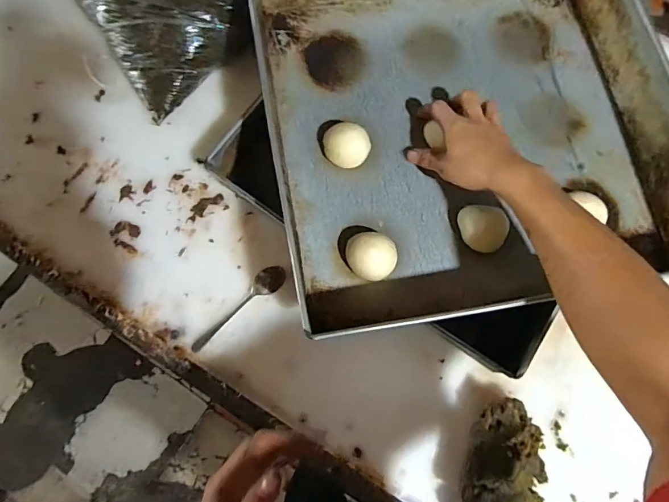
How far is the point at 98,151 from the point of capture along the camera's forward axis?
0.535 m

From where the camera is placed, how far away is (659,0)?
1626 mm

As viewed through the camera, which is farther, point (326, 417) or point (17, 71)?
point (17, 71)

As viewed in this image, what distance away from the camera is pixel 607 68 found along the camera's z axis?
1.630 ft

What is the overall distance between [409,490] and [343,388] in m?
0.125

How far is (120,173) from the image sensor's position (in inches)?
20.82

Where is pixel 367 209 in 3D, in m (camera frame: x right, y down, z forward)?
(0.036, -0.046, 0.462)

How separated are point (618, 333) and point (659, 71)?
31.6 centimetres

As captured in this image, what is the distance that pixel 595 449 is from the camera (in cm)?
45.8

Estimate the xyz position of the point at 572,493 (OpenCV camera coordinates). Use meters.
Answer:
(0.255, 0.260, 0.451)

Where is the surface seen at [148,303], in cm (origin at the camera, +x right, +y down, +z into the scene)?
(-21.5, 6.1, 48.5)

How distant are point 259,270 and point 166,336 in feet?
0.421

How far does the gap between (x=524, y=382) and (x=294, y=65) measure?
1.499 feet

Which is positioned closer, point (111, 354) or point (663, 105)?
point (663, 105)

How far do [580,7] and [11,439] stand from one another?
70.40 inches

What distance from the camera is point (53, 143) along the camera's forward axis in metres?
0.530

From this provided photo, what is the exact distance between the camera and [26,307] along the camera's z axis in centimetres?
137.7

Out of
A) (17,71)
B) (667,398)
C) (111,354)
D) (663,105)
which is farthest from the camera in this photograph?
(111,354)

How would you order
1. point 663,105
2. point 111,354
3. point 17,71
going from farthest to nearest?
point 111,354 > point 17,71 > point 663,105

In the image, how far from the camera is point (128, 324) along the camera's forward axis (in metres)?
0.489

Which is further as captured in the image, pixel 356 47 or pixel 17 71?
pixel 17 71

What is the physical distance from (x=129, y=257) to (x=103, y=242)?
0.038 metres

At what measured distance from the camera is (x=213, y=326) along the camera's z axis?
0.483m
